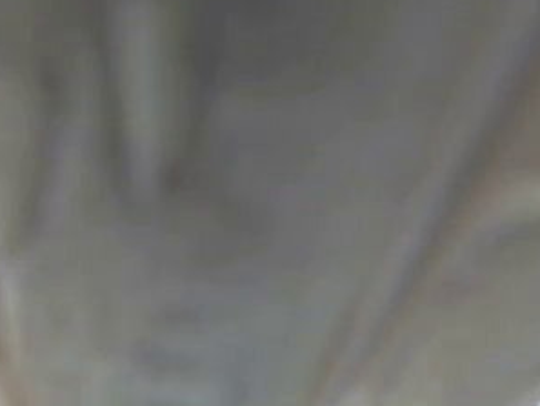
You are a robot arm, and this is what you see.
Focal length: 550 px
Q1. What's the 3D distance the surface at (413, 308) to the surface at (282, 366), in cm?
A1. 1.0 cm

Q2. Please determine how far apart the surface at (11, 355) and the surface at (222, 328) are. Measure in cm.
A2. 1.6 cm

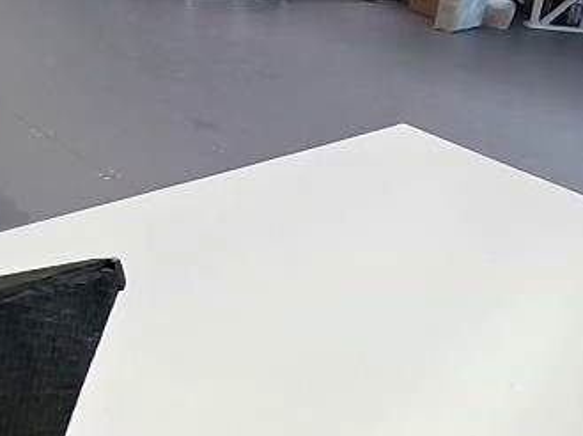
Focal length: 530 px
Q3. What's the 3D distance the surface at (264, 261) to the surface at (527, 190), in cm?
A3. 29.4 cm

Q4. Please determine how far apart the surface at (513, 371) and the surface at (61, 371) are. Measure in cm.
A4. 27.4 cm

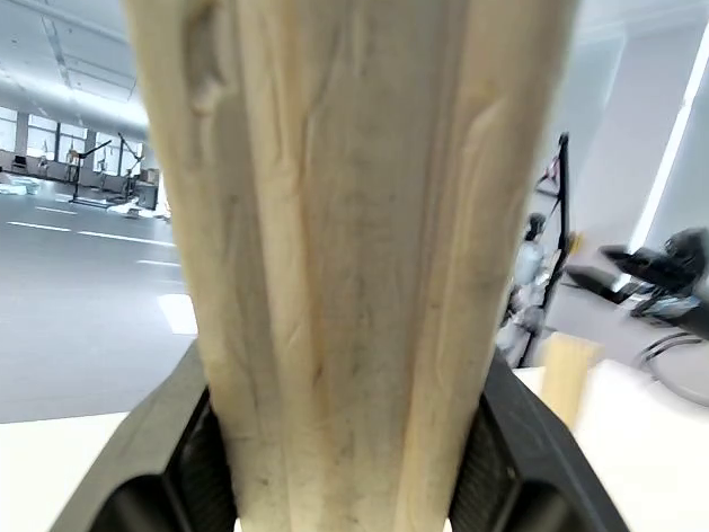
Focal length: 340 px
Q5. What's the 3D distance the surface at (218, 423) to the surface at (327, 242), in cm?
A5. 3.9 cm

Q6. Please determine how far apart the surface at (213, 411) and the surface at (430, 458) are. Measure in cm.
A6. 4.0 cm

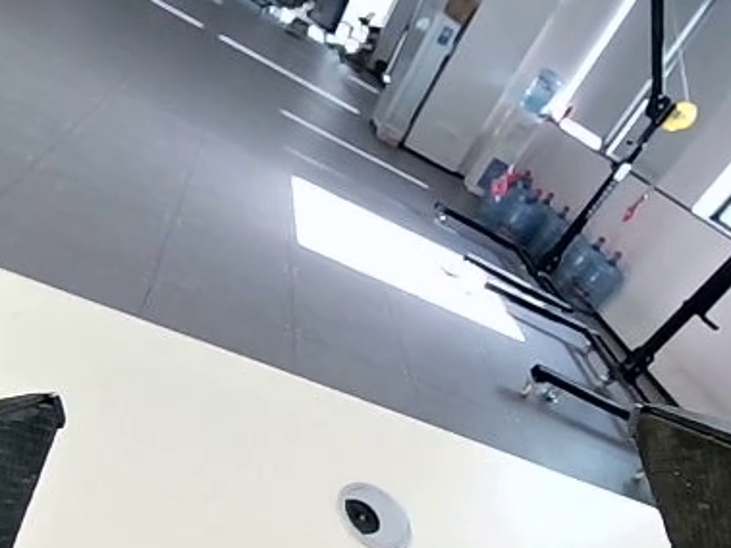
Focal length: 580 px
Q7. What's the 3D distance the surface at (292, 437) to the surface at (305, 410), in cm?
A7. 3.8 cm

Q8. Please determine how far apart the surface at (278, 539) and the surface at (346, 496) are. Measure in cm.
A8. 7.1 cm

